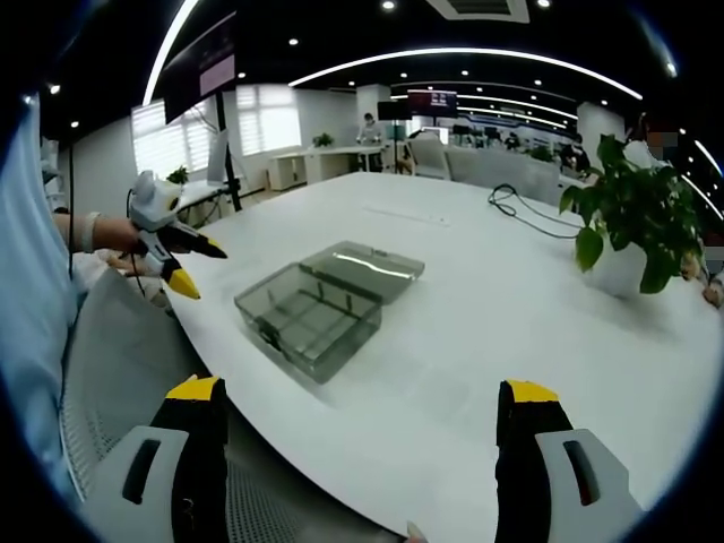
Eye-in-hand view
Q: Am I right that point (292, 376) is closer to the camera than point (187, 387), or not? Reply YES or NO.
A: NO
Q: Check whether the distance from the camera to point (285, 174) exceeds 170 cm. Reply YES or NO.
A: YES
Q: What's the depth to point (453, 369)? No need to be exact.
A: 23 cm
